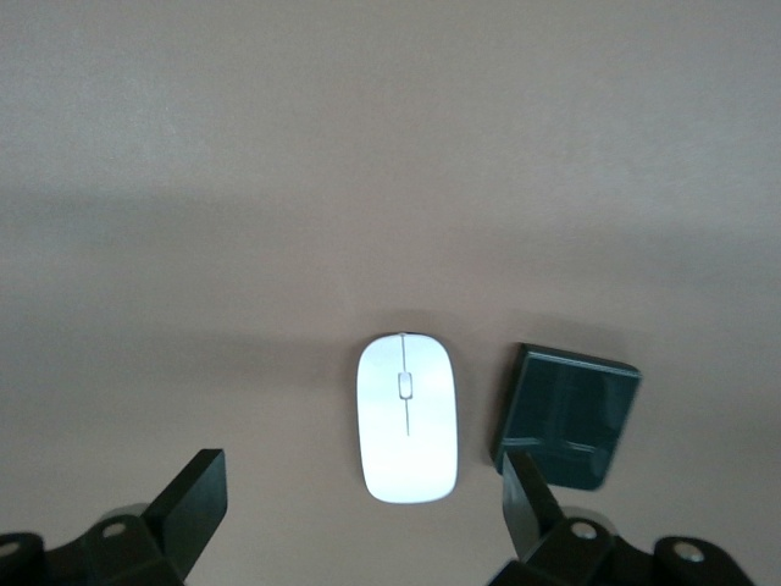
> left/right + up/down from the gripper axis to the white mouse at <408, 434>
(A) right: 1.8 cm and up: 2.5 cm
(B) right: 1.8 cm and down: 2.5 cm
(B) right: 1.8 cm and down: 2.5 cm
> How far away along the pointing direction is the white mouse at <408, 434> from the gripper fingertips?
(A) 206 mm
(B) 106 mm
(B) 106 mm
